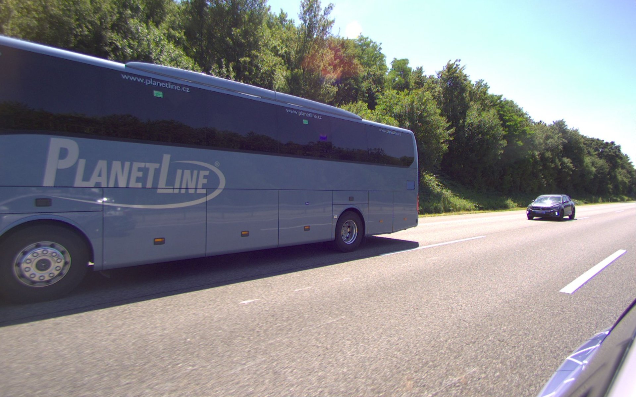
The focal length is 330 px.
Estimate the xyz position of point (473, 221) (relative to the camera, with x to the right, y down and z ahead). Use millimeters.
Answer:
(8485, 1352, 17507)

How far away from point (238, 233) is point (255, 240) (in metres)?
0.42

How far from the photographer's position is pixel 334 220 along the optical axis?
7.99 metres

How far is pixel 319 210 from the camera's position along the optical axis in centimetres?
765

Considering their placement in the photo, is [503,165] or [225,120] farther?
[503,165]

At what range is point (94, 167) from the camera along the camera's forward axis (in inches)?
188

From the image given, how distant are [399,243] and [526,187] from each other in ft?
161

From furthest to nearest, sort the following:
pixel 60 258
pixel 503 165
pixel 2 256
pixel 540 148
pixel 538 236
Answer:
1. pixel 540 148
2. pixel 503 165
3. pixel 538 236
4. pixel 60 258
5. pixel 2 256

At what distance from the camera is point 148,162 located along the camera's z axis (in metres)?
5.48

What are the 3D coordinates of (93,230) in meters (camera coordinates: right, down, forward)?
(-3.20, 0.50, 4.78)

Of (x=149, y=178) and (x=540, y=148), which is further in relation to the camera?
(x=540, y=148)

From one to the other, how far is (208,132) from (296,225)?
2621mm

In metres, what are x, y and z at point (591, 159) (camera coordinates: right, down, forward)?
(60.74, -7.28, 71.83)

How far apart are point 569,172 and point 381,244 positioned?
7412 cm

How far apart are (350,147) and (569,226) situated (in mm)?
12916

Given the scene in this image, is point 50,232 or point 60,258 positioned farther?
point 60,258

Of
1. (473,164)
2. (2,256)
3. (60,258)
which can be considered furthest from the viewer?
(473,164)

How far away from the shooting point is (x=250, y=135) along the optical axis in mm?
6617

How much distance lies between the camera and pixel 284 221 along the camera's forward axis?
6.99 m

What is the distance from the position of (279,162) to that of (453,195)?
1144 inches

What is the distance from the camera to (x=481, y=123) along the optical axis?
3639 centimetres

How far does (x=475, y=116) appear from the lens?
36.0 meters

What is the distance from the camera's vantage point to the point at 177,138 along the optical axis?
5.61m
